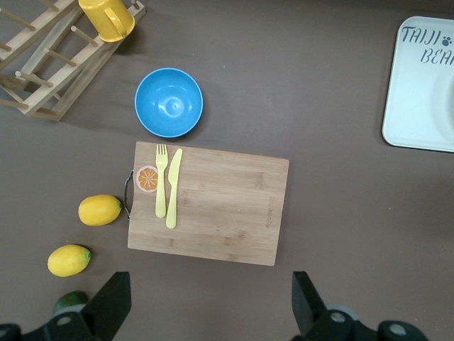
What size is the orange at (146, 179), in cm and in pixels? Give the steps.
Physical span ~ 5.7 cm
Endpoints: (146, 165), (146, 192)
Span in the image = 192 - 165 = 27 px
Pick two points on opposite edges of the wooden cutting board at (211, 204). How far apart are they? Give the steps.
Physical span ~ 32.4 cm
Endpoints: (133, 194), (281, 213)
Span in the image = sqrt((281 - 133)**2 + (213 - 194)**2) = 149 px
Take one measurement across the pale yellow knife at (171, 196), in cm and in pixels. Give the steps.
Physical span ~ 16.6 cm
Endpoints: (169, 228), (176, 151)
Span in the image = sqrt((176 - 169)**2 + (228 - 151)**2) = 77 px
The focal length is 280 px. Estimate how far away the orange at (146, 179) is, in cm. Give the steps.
Depth = focal length * physical span / span in the image = 280 * 5.7 / 27 = 59.1 cm
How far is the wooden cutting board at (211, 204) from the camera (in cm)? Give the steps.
Depth = focal length * physical span / span in the image = 280 * 32.4 / 149 = 60.9 cm
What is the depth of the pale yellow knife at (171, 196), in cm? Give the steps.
Depth = focal length * physical span / span in the image = 280 * 16.6 / 77 = 60.4 cm
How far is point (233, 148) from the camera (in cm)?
59.6
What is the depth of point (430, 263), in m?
0.612
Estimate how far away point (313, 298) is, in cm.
11.9
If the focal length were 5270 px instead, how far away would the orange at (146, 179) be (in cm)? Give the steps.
Depth = focal length * physical span / span in the image = 5270 * 5.7 / 27 = 1112.6 cm
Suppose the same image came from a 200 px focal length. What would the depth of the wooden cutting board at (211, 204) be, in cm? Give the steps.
Depth = focal length * physical span / span in the image = 200 * 32.4 / 149 = 43.5 cm
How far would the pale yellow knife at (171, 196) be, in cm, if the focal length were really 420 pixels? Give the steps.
Depth = focal length * physical span / span in the image = 420 * 16.6 / 77 = 90.5 cm
